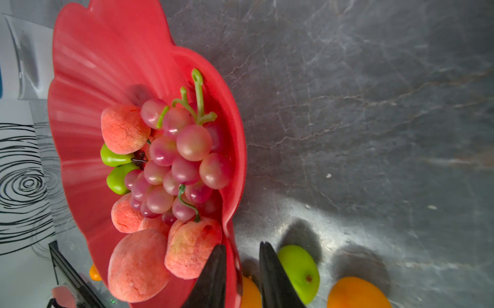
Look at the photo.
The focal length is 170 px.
> Which edge of the orange at (x=354, y=293), left or right as the camera sees it, should a person grab to hold it at the end nearest the gripper?
Left
> If the camera pans steadily, which direction, right or left, keeps the orange at (x=354, y=293) in view the longest?
Right
